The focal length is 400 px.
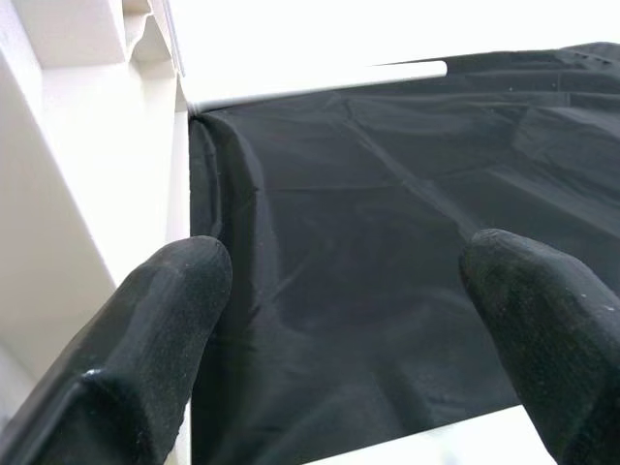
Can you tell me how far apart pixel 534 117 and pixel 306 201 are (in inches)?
14.30

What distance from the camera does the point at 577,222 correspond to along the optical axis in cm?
32.2

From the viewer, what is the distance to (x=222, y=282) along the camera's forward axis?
92mm

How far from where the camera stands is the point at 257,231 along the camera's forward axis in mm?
338

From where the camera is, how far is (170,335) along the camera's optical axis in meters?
0.066

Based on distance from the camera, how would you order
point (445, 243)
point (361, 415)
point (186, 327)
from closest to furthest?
1. point (186, 327)
2. point (361, 415)
3. point (445, 243)

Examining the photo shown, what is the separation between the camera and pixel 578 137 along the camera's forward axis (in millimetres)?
465

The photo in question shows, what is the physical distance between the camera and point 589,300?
0.063 meters

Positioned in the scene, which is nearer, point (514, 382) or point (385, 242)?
point (514, 382)

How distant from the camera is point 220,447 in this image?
18.3 cm

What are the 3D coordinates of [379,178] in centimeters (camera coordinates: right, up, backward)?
(6.6, 5.2, -39.6)

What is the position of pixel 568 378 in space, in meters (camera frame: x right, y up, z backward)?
(0.041, -0.024, -0.063)

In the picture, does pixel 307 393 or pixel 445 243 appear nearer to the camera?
pixel 307 393

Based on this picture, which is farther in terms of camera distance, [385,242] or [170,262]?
[385,242]

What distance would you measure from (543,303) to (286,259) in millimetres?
240

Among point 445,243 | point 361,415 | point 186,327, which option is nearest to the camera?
point 186,327

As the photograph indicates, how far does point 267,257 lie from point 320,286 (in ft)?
0.182

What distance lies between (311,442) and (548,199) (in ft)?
0.988

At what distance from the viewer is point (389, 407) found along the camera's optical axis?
19.5 centimetres

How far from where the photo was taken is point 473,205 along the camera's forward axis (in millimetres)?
346

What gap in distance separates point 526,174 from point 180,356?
0.404 m

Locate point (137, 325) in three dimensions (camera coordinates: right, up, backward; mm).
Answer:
(-28, -15, -62)

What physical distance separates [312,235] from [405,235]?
0.075 m
